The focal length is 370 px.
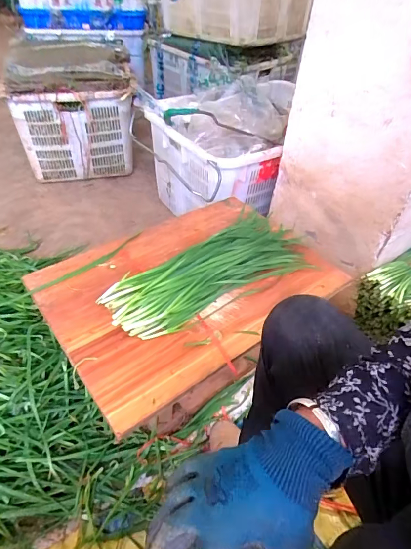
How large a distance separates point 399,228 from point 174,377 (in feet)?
2.098

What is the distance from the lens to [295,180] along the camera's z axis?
1.020m

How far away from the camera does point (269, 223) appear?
887mm

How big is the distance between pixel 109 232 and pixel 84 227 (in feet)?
0.311

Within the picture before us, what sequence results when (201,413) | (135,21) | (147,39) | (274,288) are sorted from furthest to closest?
(135,21) → (147,39) → (201,413) → (274,288)

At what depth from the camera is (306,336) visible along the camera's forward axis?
0.475 meters

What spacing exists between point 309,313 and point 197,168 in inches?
27.24

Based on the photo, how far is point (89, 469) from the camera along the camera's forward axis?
729 millimetres

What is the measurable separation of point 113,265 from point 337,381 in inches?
21.42

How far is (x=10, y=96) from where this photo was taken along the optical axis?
1.200 m

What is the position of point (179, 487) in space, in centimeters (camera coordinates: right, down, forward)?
(-2.2, 17.9, 31.0)

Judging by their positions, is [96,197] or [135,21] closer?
[96,197]

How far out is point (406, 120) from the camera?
2.381 feet

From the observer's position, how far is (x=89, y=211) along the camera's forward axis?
4.517ft

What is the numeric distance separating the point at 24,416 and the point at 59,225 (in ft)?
2.537

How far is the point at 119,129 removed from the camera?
1.338 metres

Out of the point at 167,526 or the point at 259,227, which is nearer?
the point at 167,526

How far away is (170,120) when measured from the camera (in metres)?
1.054

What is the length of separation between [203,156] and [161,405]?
27.52 inches

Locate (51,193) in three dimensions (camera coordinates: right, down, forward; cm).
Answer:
(-60.0, -31.7, 143.4)

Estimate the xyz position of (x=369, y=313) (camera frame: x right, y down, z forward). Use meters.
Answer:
(0.419, 0.099, 0.942)

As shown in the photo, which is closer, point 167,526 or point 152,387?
point 167,526

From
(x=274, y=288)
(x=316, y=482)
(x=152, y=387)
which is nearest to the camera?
(x=316, y=482)
